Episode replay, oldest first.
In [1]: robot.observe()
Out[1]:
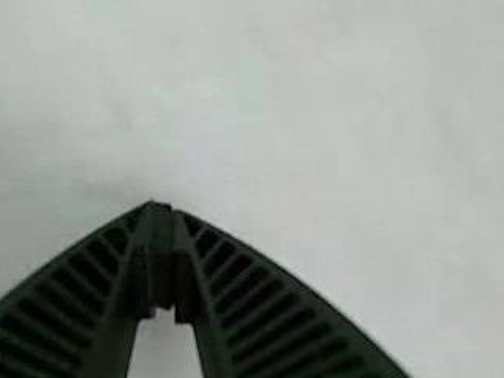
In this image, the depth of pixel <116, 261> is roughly 114mm.
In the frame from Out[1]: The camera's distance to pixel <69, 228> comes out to 151mm.
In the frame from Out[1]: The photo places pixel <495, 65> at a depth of 139mm.
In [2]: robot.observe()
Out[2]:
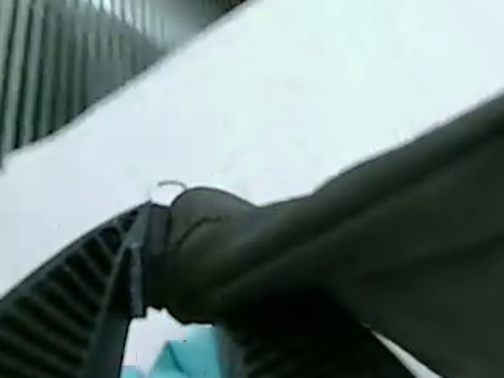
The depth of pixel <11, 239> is 637mm.
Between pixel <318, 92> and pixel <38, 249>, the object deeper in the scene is pixel <38, 249>.
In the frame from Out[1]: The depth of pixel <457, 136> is 142mm.
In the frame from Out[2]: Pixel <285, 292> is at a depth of 104mm.
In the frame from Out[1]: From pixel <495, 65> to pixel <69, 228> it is 92mm.
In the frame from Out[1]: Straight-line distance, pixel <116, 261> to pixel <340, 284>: 54mm.
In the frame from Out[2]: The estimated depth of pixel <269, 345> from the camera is 97mm.
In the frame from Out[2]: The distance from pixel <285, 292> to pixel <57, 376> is 33mm.
